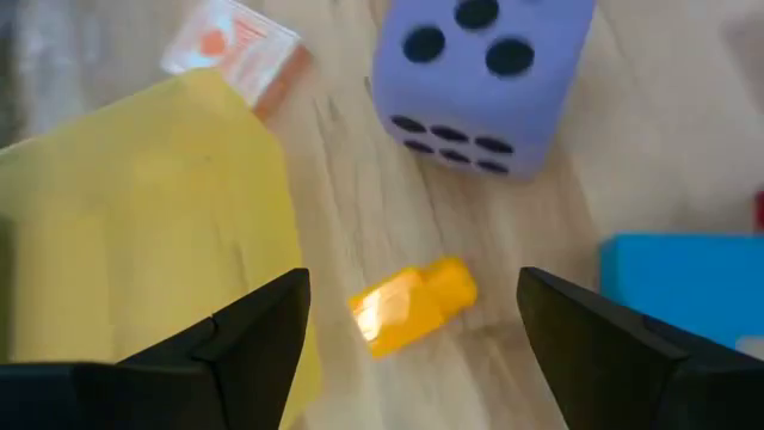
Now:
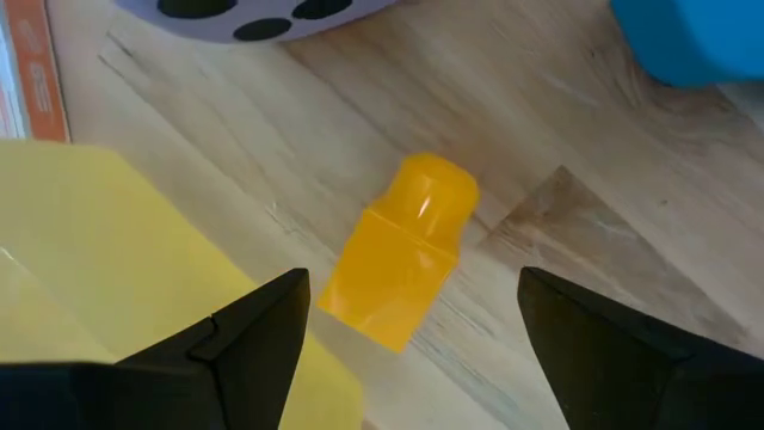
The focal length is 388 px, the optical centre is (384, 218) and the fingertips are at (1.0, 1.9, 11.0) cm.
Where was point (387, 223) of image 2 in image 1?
[417, 280]
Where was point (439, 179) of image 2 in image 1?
[458, 273]
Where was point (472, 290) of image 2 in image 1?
[435, 361]
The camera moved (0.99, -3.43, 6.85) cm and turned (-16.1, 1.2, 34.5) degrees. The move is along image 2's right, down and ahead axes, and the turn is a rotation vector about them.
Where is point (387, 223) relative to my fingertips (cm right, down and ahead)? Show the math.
In image 1: (417, 280)
Lens distortion: small
Corrected for the turn = (417, 280) rotated by (16.1, -1.2, -34.5) degrees = (407, 149)
Shift in y = 149 − 223 = -74 px
Pixels from centre = 149 − 218 = -69 px
Depth = (focal length × move down − pixels from centre × move ahead) ÷ shift = (388 × (-3.43) − (-69) × 6.85) ÷ (-74) = (-1330.84 − (-472.65)) ÷ (-74) = -858.19 ÷ (-74) = 11.6 cm
Right of the camera = (x − centre x) × depth ÷ focal length = (387 − 384) × 11.6 ÷ 388 = 0.1 cm
Down from the camera = (y − centre y) × depth ÷ focal length = (223 − 218) × 11.6 ÷ 388 = 0.1 cm
Offset = (right, down, depth) − fingertips = (0.1, 0.1, 11.6) − (1.0, 1.9, 11.0) = (-0.9, -1.8, 0.6) cm
Between the fingers? maybe
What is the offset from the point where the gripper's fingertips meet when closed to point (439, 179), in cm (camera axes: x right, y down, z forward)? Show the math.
In image 1: (458, 273)
Lens distortion: small
Corrected for the turn = (458, 273) rotated by (16.1, -1.2, -34.5) degrees = (437, 120)
Shift in y = 120 − 179 = -59 px
Pixels from centre = 120 − 218 = -98 px
Depth = (focal length × move down − pixels from centre × move ahead) ÷ shift = (388 × (-3.43) − (-98) × 6.85) ÷ (-59) = (-1330.84 − (-671.3)) ÷ (-59) = -659.54 ÷ (-59) = 11.2 cm
Right of the camera = (x − centre x) × depth ÷ focal length = (439 − 384) × 11.2 ÷ 388 = 1.6 cm
Down from the camera = (y − centre y) × depth ÷ focal length = (179 − 218) × 11.2 ÷ 388 = -1.1 cm
Offset = (right, down, depth) − fingertips = (1.6, -1.1, 11.2) − (1.0, 1.9, 11.0) = (0.6, -3.0, 0.2) cm
Between the fingers? no
